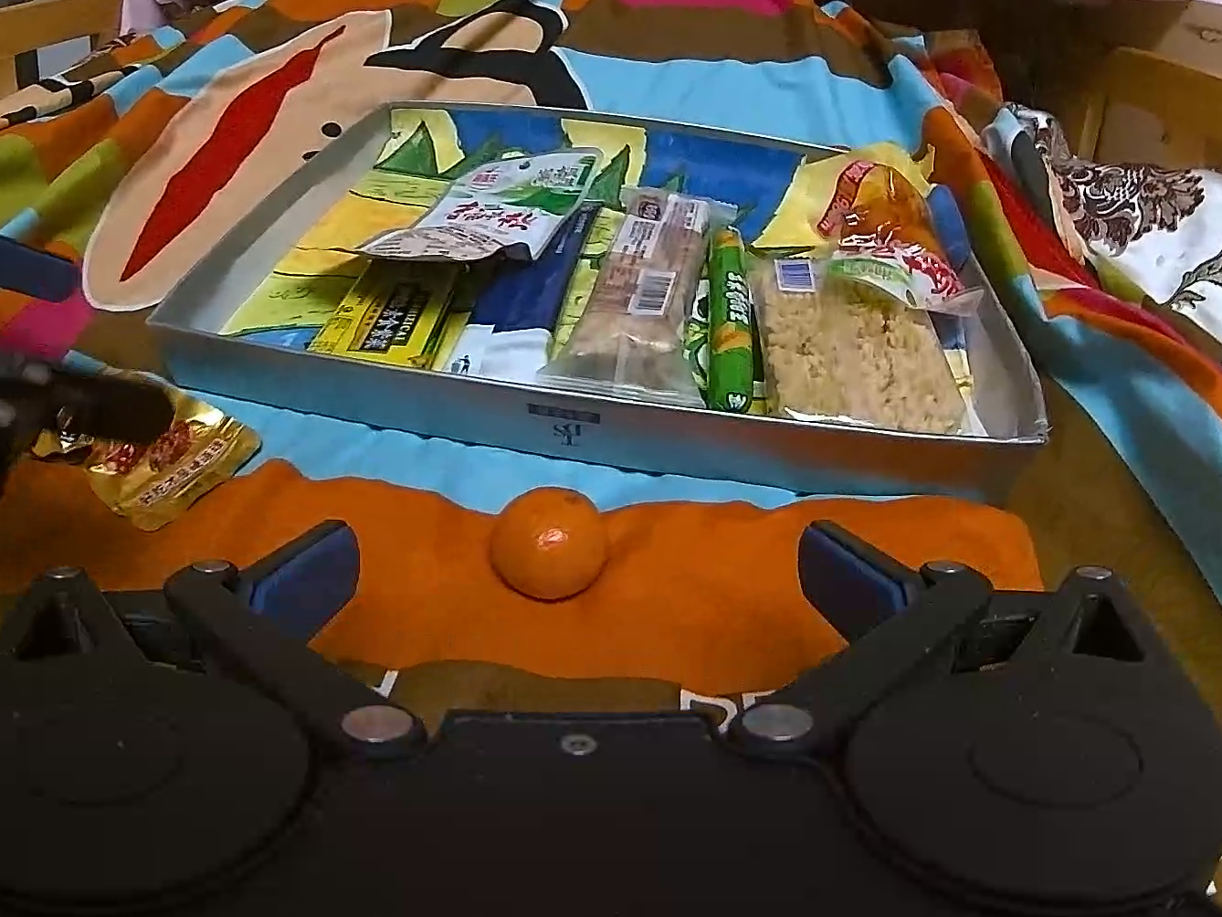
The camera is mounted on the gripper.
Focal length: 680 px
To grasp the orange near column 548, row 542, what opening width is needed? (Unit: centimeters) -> 3.5 cm
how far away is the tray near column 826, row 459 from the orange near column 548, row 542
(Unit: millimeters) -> 95 mm
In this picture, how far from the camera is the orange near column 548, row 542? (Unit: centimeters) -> 19.1 cm
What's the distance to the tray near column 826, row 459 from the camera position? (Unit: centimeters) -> 21.2 cm
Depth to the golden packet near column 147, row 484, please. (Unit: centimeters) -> 20.7 cm
